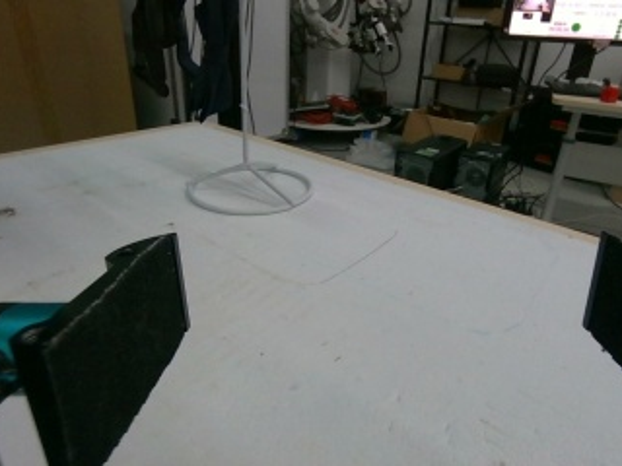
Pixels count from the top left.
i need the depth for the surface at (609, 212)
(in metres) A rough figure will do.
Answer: Roughly 2.03 m from the viewpoint.
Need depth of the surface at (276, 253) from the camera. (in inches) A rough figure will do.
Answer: About 14 in from the camera.
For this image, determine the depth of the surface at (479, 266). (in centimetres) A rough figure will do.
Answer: Roughly 34 cm from the viewpoint.
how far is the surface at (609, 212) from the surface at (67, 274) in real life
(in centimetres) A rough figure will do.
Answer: The distance is about 241 cm.
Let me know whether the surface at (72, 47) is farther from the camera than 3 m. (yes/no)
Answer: no
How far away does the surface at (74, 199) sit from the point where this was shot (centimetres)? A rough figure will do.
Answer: About 44 cm.
